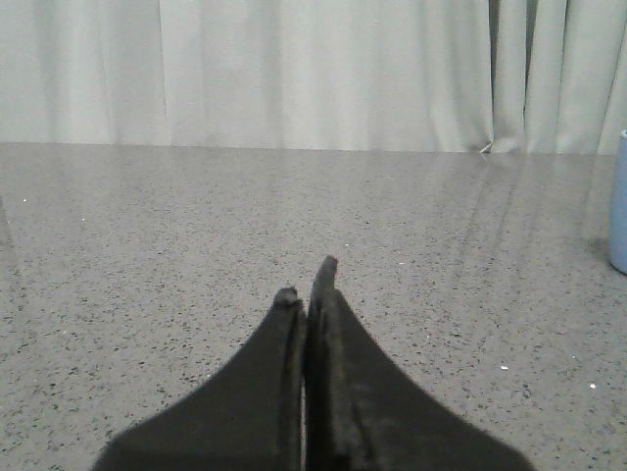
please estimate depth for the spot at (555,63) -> Roughly 75.8 centimeters.
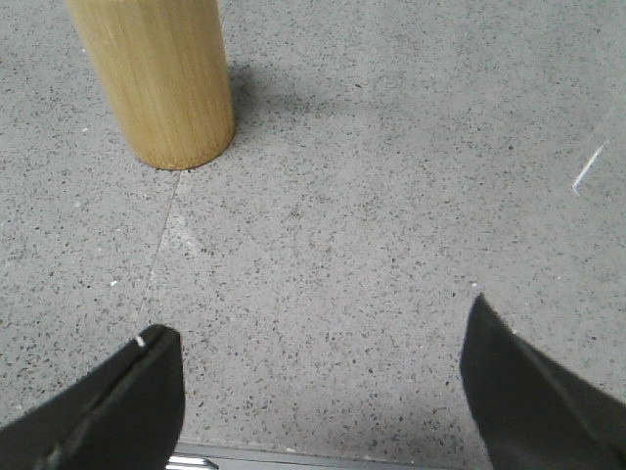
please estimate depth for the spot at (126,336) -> Roughly 27.8 centimeters.
